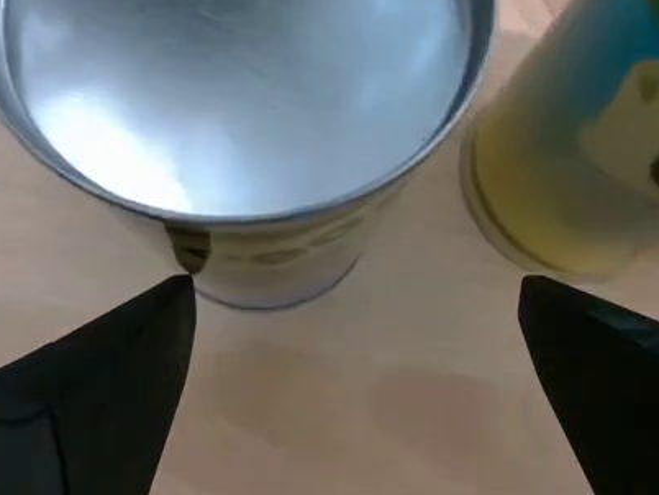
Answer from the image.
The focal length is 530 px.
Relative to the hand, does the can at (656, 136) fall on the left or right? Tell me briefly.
The can at (656, 136) lies to the gripper's right.
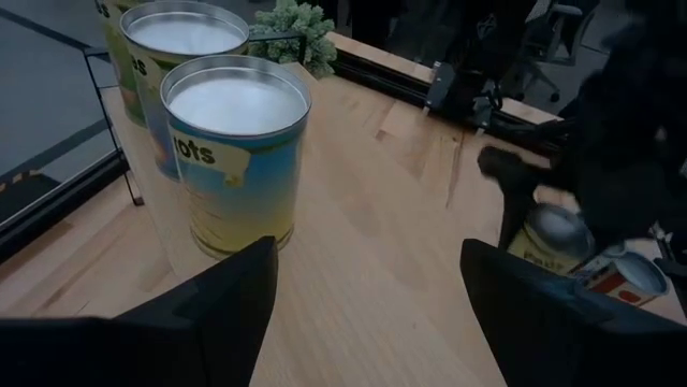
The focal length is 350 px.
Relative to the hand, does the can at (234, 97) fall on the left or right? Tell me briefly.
The can at (234, 97) lies to the gripper's left.
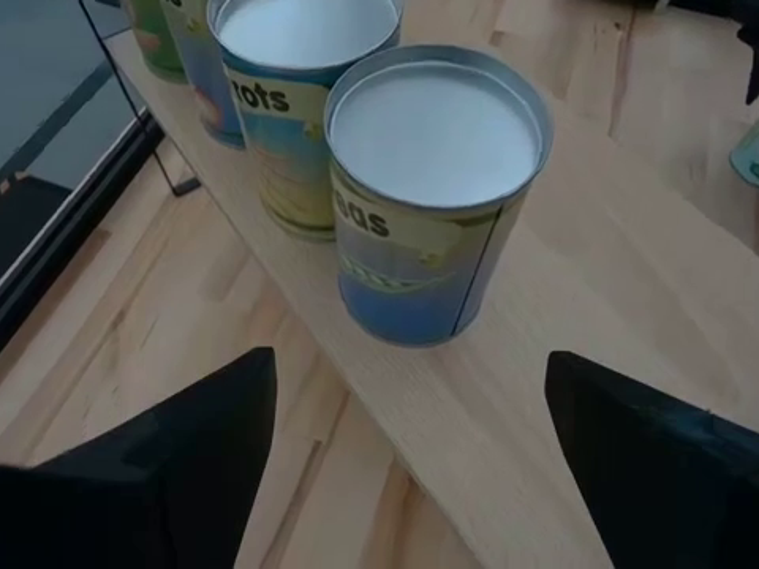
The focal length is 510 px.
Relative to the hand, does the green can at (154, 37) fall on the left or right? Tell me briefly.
The green can at (154, 37) lies to the gripper's left.
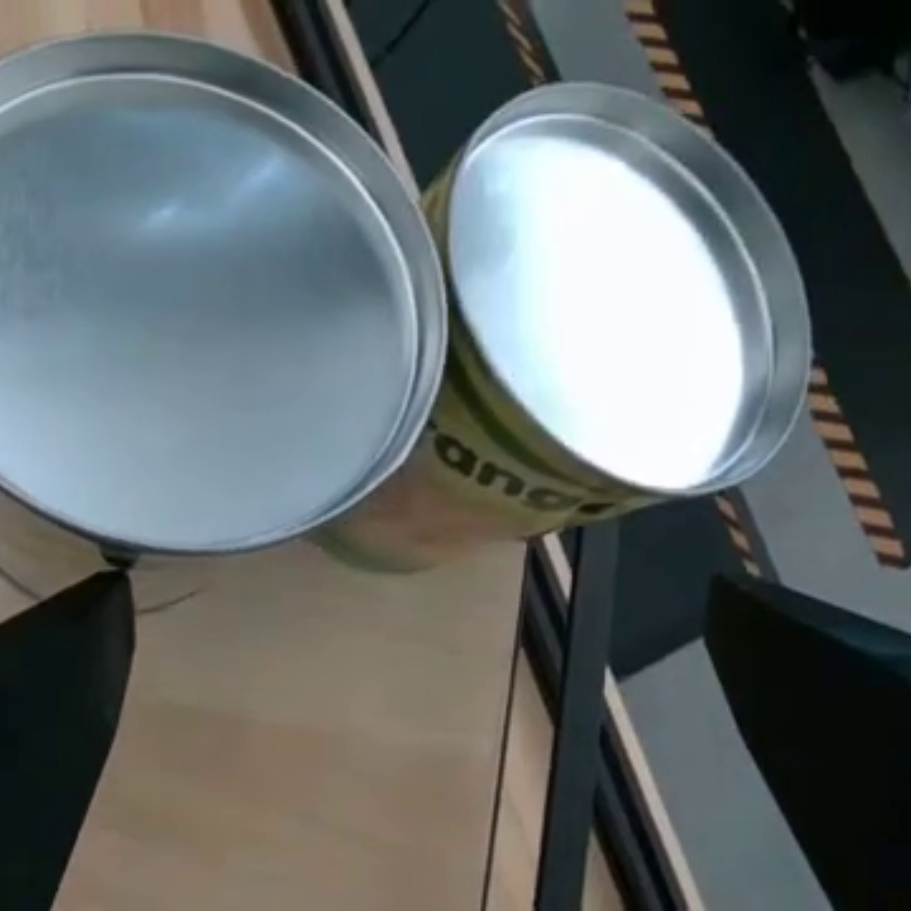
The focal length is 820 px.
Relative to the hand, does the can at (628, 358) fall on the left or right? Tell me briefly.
The can at (628, 358) lies to the gripper's right.
